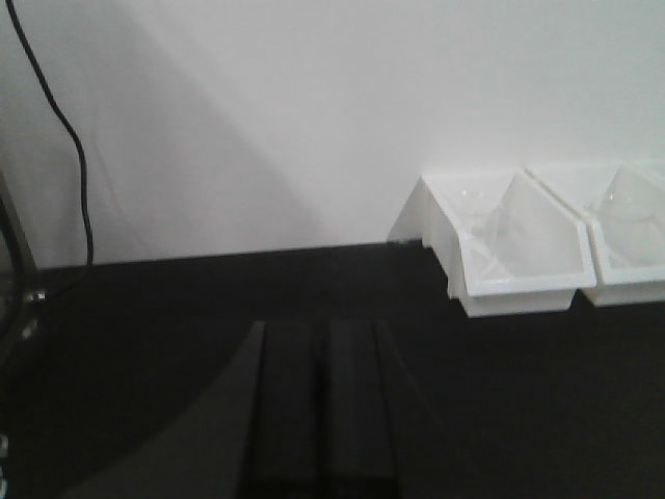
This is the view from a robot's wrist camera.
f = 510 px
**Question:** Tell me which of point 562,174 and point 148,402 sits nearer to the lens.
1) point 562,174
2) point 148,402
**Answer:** 2

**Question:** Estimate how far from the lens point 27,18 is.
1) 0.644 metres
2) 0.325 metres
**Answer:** 1

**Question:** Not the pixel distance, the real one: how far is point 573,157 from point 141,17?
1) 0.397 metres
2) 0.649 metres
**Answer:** 2

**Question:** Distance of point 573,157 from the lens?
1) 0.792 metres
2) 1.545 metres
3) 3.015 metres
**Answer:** 1

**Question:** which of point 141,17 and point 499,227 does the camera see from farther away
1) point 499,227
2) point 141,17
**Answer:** 1

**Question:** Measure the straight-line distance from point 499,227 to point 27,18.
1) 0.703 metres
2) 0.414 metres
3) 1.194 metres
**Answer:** 1

